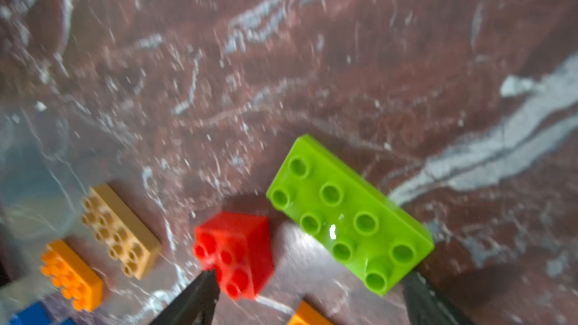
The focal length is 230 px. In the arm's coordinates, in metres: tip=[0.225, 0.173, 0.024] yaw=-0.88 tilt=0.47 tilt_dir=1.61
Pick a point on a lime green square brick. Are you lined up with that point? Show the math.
Lime green square brick: pixel (371, 236)
Where the gripper would land: (324, 256)
Error right in the image ≈ 0.023 m
Error up in the image ≈ 0.022 m
Image right, in the arm's axes = (cos(yaw), sin(yaw)) = (cos(-0.88), sin(-0.88)) = (0.637, -0.771)
Image up, in the arm's axes = (-sin(yaw), cos(yaw)) = (0.771, 0.637)
Move = error right * image right + error up * image up = 0.023 * (0.637, -0.771) + 0.022 * (0.771, 0.637) = (0.032, -0.004) m
New position = tip + move = (0.225, 0.173) + (0.032, -0.004) = (0.257, 0.169) m
Distance to move = sqrt(0.032^2 + (-0.004)^2) = 0.032 m
Lined up (within 0.02 m)? 0.032 >= 0.02, so no
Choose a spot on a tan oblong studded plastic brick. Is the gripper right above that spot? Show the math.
Tan oblong studded plastic brick: pixel (119, 227)
Where the gripper would land: (324, 256)
Error right in the image ≈ -0.145 m
Error up in the image ≈ -0.010 m (measured parallel to the ground, though from here the point appears above the landing spot)
Image right, in the arm's axes = (cos(yaw), sin(yaw)) = (cos(-0.88), sin(-0.88)) = (0.637, -0.771)
Image up, in the arm's axes = (-sin(yaw), cos(yaw)) = (0.771, 0.637)
Move = error right * image right + error up * image up = -0.145 * (0.637, -0.771) + (-0.010) * (0.771, 0.637) = (-0.100, 0.105) m
New position = tip + move = (0.225, 0.173) + (-0.100, 0.105) = (0.125, 0.278) m
Distance to move = sqrt((-0.100)^2 + 0.105^2) = 0.145 m
Lined up (within 0.02 m)? 0.145 >= 0.02, so no
